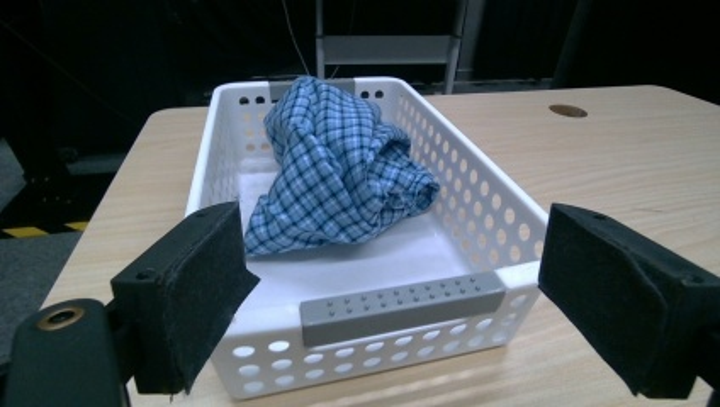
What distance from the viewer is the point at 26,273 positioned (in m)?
1.025

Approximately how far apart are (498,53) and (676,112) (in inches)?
84.88

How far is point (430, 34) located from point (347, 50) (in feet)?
1.598

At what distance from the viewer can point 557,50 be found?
8.140ft

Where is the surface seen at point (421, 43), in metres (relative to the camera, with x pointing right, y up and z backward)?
(0.343, 0.859, -1.972)

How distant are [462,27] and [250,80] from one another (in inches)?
47.36

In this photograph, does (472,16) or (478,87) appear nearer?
(472,16)

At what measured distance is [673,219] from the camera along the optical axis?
30.7 centimetres

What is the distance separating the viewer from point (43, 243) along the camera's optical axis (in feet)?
3.698

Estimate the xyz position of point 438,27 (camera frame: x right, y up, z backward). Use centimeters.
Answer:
(45.1, 97.7, -204.4)

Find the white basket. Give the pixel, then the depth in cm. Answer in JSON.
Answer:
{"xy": [501, 221], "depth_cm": 21.2}

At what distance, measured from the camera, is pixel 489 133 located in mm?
435

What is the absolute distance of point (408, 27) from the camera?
2024 mm

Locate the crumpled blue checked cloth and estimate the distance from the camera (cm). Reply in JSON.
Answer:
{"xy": [340, 170], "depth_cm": 22.0}

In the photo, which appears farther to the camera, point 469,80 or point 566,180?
point 469,80

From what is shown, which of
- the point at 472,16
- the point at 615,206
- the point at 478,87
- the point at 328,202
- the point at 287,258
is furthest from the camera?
the point at 478,87

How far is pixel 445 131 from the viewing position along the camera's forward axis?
0.879 ft

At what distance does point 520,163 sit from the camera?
14.86 inches

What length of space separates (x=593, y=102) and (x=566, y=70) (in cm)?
88.5
